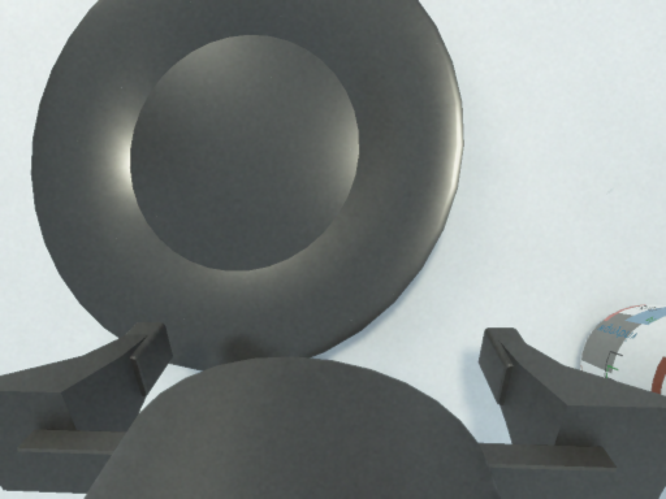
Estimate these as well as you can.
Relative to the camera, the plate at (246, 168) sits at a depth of 17.6 cm.
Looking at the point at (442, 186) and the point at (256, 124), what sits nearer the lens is the point at (442, 186).
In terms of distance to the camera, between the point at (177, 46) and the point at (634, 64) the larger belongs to the point at (177, 46).
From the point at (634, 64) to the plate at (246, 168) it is 17.7 cm.
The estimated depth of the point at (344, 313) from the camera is 15.3 cm.
